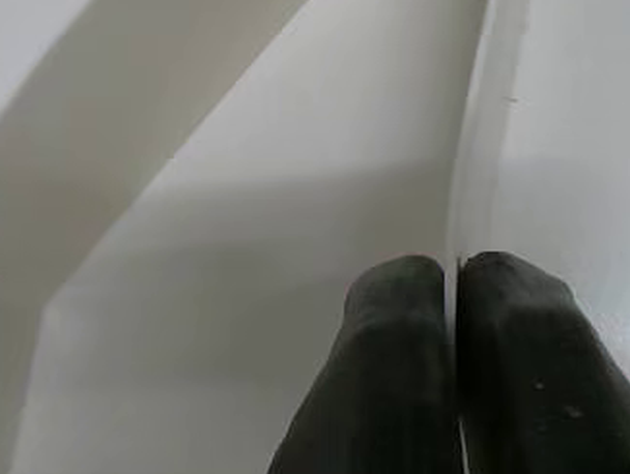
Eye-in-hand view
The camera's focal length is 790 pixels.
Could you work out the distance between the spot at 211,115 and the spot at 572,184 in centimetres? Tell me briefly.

Taking depth into account, the spot at 211,115 and the spot at 572,184 are 6.7 cm apart.

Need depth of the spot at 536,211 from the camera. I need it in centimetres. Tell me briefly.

The spot at 536,211 lies at roughly 12.2 cm from the camera.

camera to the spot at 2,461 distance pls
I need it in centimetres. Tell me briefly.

The distance between the lens and the spot at 2,461 is 14.2 cm.

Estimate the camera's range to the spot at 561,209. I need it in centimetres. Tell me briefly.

Measured from the camera, the spot at 561,209 is 12.1 cm away.

